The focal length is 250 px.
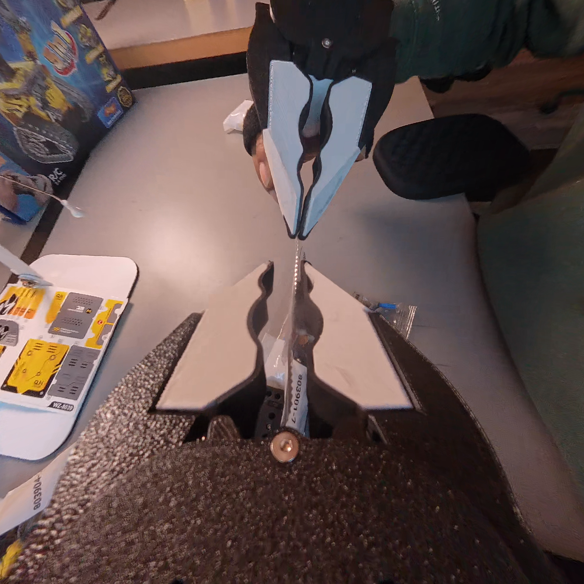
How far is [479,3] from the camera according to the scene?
0.732ft

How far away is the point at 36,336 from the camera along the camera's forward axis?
0.278 m

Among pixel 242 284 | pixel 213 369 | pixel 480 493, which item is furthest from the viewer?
pixel 242 284

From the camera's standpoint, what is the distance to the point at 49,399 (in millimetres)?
253

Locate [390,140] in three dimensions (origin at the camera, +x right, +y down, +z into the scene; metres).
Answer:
(0.134, -0.207, 0.334)

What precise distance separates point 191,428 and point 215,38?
2.078 feet

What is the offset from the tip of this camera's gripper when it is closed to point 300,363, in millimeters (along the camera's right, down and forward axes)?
(8, 80, 72)

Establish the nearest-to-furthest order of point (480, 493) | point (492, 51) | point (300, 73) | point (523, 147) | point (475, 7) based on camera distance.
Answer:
point (480, 493)
point (300, 73)
point (475, 7)
point (492, 51)
point (523, 147)

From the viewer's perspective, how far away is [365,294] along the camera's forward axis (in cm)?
26.7

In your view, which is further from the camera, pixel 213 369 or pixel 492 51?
pixel 492 51

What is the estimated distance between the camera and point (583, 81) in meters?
1.353

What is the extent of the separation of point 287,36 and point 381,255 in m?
0.207

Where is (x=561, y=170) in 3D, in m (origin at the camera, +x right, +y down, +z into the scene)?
(0.222, -0.100, 0.201)

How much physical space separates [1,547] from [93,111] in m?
0.571

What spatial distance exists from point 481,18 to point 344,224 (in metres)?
0.220

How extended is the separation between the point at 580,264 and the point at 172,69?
0.712 meters

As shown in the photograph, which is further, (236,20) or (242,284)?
(236,20)

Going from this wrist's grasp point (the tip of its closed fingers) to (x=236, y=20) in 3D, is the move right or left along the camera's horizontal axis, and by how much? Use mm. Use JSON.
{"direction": "left", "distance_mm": 101}

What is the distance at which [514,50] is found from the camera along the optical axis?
10.30 inches

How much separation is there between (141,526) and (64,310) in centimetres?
34.7

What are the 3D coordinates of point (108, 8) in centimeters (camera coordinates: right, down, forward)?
(-41.3, -63.8, 55.2)

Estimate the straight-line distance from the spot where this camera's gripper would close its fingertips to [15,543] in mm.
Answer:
291

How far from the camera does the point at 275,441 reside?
2.13 inches

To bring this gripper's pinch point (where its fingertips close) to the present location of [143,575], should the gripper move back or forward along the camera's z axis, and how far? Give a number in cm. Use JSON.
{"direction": "back", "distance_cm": 11.6}

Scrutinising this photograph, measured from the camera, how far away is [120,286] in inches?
12.07

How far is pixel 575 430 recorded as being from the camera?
16.8cm

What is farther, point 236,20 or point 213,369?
point 236,20
